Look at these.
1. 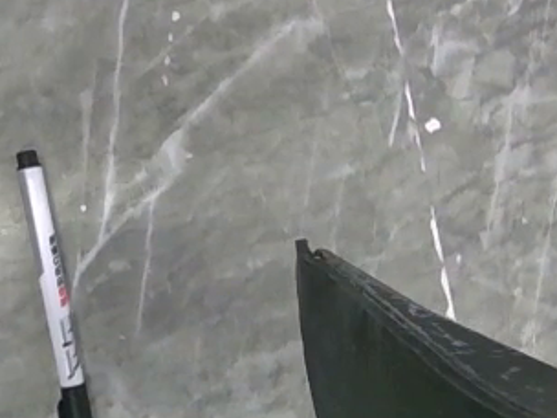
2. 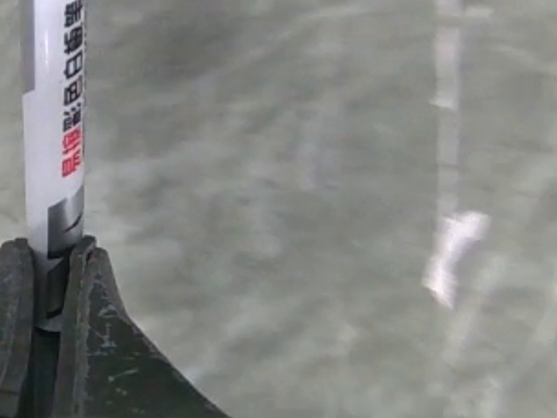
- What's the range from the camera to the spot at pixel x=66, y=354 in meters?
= 0.090
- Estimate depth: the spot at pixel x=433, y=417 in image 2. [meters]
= 0.279
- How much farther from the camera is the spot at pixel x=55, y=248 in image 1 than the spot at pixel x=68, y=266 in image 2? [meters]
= 0.198
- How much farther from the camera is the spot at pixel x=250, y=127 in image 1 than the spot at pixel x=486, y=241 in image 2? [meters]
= 0.102
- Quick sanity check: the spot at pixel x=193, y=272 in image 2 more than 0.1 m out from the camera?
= Yes
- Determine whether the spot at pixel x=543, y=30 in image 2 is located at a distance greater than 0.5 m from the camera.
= No
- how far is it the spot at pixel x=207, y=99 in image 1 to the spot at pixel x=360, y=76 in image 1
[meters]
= 0.072
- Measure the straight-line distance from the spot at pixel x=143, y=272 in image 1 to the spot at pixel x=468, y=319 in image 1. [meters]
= 0.149
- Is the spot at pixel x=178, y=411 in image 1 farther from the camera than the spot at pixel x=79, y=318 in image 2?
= Yes
